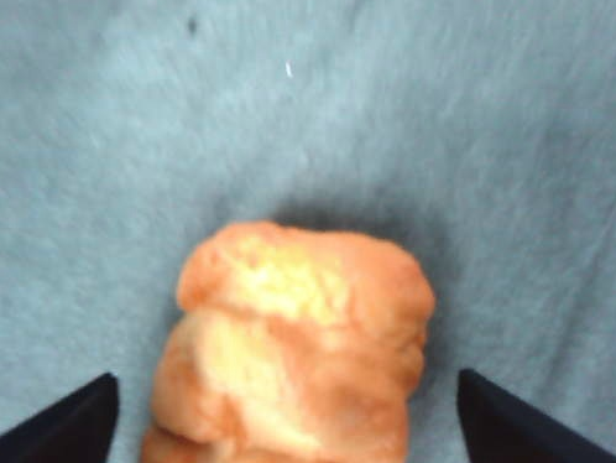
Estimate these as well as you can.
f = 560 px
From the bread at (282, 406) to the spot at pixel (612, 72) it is 5 inches.
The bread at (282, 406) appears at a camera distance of 4 inches.
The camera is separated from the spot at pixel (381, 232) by 6 inches.
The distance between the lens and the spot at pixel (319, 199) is 6 inches.
